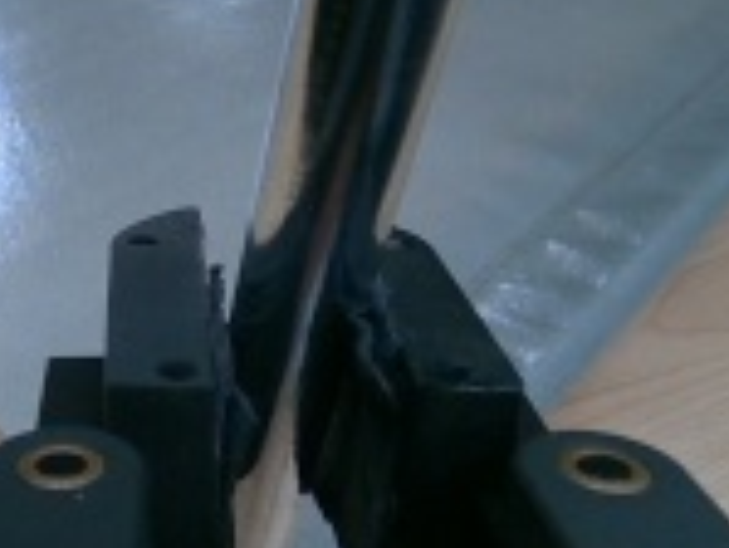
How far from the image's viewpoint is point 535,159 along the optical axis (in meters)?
0.281

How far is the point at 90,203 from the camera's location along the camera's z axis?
230mm

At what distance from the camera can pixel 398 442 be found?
8.2 cm

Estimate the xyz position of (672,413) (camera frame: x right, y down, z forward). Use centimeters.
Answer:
(5.8, 2.7, 22.0)

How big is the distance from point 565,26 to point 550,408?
6.42 inches

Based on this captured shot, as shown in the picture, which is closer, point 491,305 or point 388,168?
point 388,168

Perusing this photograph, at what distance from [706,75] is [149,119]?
16.8 centimetres

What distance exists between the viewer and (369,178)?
8.7cm

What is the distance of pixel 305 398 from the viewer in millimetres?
97

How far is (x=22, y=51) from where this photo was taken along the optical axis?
26.9 cm

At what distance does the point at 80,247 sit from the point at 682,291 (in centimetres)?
13.2

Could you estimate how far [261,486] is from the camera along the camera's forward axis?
9.9 centimetres

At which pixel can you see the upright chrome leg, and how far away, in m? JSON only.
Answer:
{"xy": [369, 70], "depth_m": 0.082}

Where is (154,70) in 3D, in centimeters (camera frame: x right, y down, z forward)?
(-5.6, -5.4, 27.6)

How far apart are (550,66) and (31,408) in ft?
0.639

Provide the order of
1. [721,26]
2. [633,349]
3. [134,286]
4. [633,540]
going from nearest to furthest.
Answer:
1. [633,540]
2. [134,286]
3. [633,349]
4. [721,26]

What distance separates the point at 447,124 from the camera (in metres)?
0.285

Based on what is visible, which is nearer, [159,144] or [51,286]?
[51,286]
